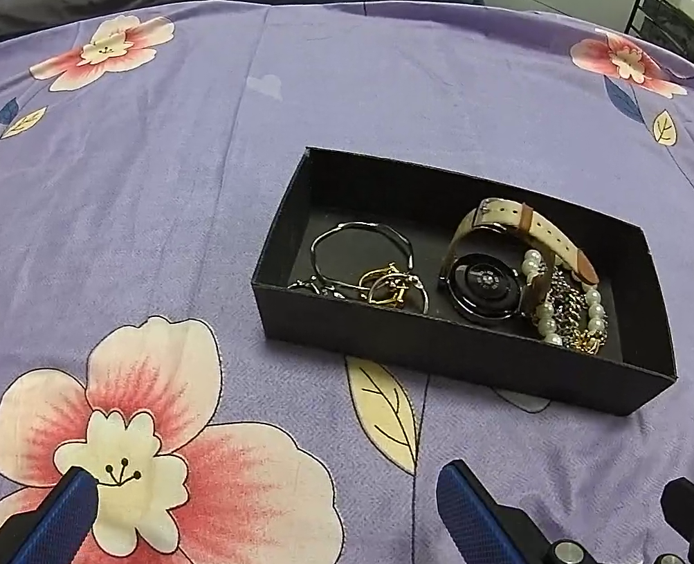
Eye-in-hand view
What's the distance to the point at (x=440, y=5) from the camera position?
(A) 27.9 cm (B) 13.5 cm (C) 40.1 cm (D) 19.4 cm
C
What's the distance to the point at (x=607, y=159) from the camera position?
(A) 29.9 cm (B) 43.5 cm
A
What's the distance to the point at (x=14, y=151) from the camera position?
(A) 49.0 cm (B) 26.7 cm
B
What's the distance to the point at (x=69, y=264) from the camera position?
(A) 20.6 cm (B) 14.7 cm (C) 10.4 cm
A
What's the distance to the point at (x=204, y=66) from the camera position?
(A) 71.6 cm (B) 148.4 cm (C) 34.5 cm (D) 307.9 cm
C
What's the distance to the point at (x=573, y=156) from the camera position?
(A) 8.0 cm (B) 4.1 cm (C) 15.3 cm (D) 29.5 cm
D
